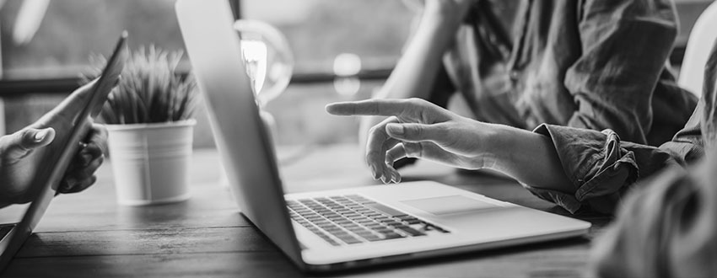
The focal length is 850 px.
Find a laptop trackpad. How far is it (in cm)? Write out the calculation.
Pixel: (449, 205)
Opposite edges: (401, 201), (498, 206)
Span in the image = √((498 - 401)² + (206 - 201)²) = 97 px
True span ≈ 9.2 cm
Depth = focal length · true span / span in the image = 850 · 9.2 / 97 = 80.6 cm
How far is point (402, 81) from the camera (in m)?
1.24
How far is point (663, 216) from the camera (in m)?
0.48
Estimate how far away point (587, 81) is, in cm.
94.6
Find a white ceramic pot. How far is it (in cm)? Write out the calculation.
Pixel: (151, 162)
Opposite edges: (130, 205), (170, 122)
Span in the image = √((170 - 130)² + (205 - 122)²) = 92 px
True span ≈ 10.3 cm
Depth = focal length · true span / span in the image = 850 · 10.3 / 92 = 95.2 cm
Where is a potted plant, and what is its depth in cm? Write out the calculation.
Pixel: (149, 128)
Opposite edges: (149, 47), (151, 202)
Span in the image = √((151 - 149)² + (202 - 47)²) = 155 px
True span ≈ 17.5 cm
Depth = focal length · true span / span in the image = 850 · 17.5 / 155 = 96.0 cm
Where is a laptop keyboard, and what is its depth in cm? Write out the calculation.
Pixel: (356, 220)
Opposite edges: (288, 210), (449, 232)
Span in the image = √((449 - 288)² + (232 - 210)²) = 162 px
True span ≈ 14.0 cm
Depth = focal length · true span / span in the image = 850 · 14.0 / 162 = 73.5 cm
